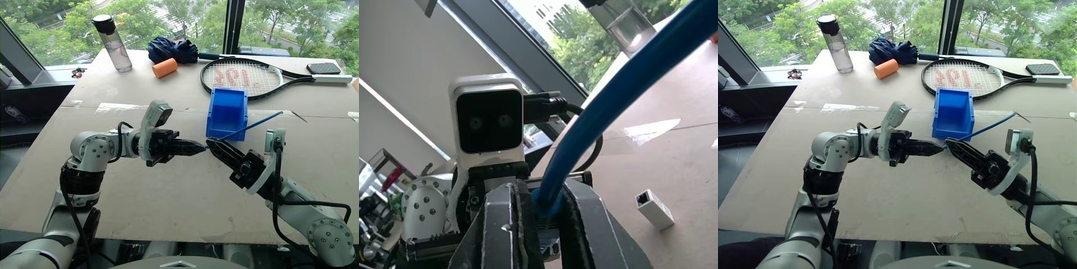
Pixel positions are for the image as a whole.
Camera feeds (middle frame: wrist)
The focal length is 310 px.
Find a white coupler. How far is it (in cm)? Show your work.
Location: (655, 209)
Opposite edges: (646, 218), (663, 203)
Size in pixels = √((663 - 646)² + (218 - 203)²) = 23 px
Actual size ≈ 2.1 cm
Distance = focal length · actual size / size in pixels = 310 · 2.1 / 23 = 28.3 cm
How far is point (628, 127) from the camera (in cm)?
48.2
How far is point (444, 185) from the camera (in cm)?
27.6
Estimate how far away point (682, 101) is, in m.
0.415
